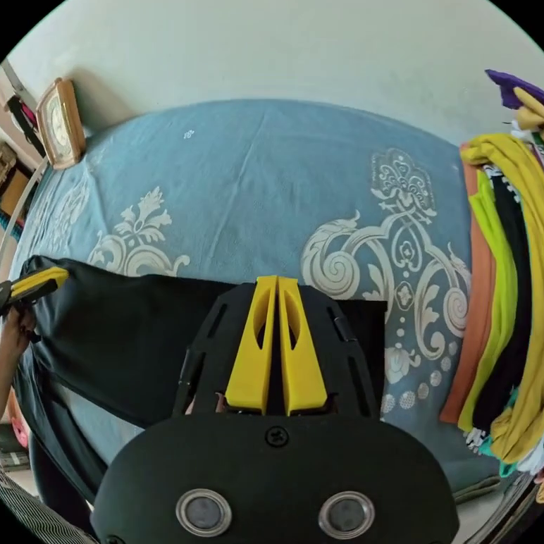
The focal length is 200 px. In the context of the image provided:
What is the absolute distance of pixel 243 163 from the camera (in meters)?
0.214

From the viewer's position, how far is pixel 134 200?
23.1 centimetres

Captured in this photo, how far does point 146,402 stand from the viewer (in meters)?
0.148

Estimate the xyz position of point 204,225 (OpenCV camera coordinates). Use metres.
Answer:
(-0.069, -0.048, 0.197)

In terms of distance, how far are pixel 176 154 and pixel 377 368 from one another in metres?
0.348

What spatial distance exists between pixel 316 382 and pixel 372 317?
10.9 centimetres

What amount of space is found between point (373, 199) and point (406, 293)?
99mm

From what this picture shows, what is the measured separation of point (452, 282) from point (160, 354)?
0.288 meters

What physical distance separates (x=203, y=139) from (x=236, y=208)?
147mm

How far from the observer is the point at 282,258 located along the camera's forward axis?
17.5 centimetres

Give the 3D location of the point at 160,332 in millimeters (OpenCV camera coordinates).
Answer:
(-106, 56, 166)

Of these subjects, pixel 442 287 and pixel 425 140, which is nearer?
pixel 442 287

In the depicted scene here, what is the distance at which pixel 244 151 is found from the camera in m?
0.219

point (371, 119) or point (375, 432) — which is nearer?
point (375, 432)

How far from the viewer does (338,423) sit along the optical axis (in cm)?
4.4

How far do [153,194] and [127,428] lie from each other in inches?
11.17

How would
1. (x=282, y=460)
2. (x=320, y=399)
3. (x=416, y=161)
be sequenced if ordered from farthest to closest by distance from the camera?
(x=416, y=161)
(x=320, y=399)
(x=282, y=460)

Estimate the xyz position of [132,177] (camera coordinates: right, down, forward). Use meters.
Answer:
(-0.217, -0.150, 0.249)

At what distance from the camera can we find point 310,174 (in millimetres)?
197

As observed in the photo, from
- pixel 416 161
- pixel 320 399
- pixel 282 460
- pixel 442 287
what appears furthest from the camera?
pixel 416 161

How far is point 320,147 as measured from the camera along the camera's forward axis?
0.207 m

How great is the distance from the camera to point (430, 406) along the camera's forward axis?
114 mm

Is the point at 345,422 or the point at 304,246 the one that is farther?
the point at 304,246
